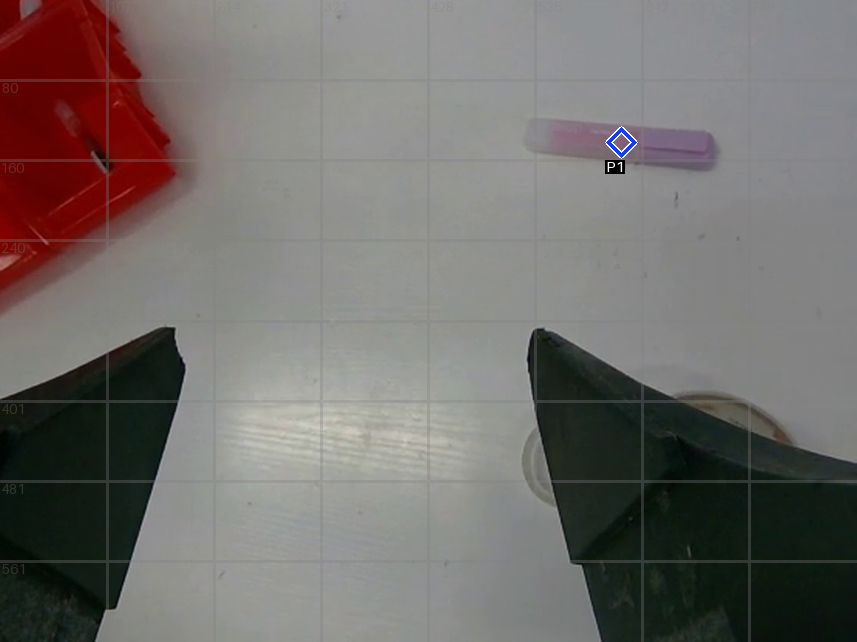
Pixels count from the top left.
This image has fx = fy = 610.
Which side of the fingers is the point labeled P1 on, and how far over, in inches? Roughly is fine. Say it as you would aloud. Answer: Six inches right.
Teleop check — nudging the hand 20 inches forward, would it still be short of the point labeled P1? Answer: Nope.
